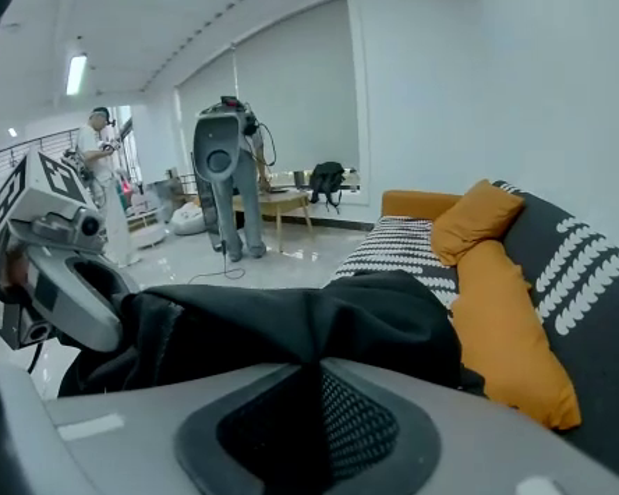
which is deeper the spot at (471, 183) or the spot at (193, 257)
the spot at (193, 257)

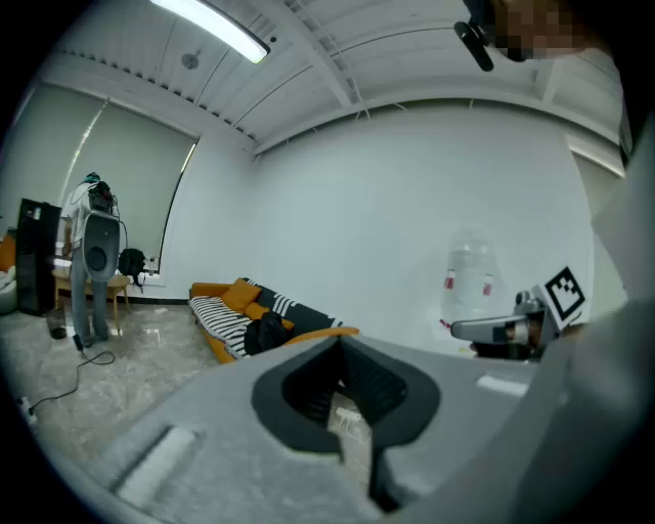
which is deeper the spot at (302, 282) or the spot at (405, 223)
the spot at (302, 282)

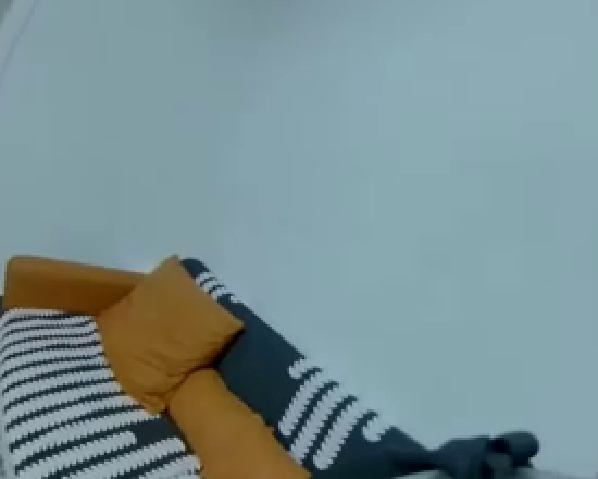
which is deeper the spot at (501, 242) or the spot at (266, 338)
the spot at (266, 338)

